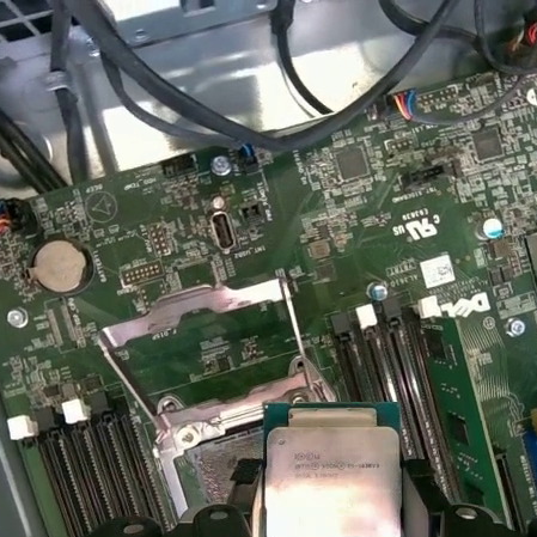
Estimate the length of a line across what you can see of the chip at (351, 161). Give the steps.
True size ≈ 1.2 cm
Edges: (348, 149), (356, 178)
Size in pixels = √((356 − 348)² + (178 − 149)²) = 30 px
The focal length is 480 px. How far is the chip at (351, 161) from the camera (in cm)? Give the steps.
Distance = focal length × true size ÷ size in pixels = 480 × 1.2 ÷ 30 = 19.2 cm
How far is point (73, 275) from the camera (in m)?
0.183
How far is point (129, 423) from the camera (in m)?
0.189
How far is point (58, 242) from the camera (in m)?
0.182
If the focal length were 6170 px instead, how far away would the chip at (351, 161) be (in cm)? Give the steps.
Distance = focal length × true size ÷ size in pixels = 6170 × 1.2 ÷ 30 = 246.8 cm
